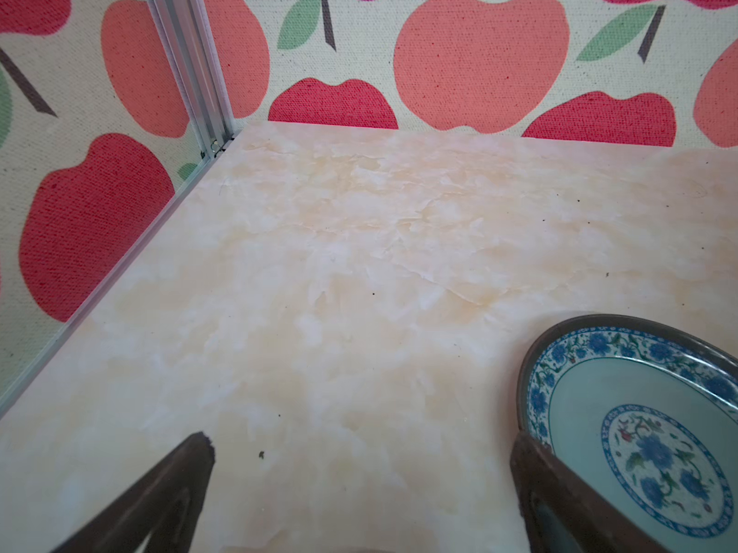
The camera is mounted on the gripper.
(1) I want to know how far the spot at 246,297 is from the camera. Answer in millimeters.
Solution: roughly 225 mm
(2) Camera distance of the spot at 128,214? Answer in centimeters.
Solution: roughly 31.4 cm
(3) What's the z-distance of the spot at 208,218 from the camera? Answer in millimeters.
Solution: roughly 281 mm
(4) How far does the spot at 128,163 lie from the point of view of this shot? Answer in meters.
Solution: roughly 0.308 m
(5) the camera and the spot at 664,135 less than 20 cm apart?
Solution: no
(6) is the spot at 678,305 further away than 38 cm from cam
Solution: no
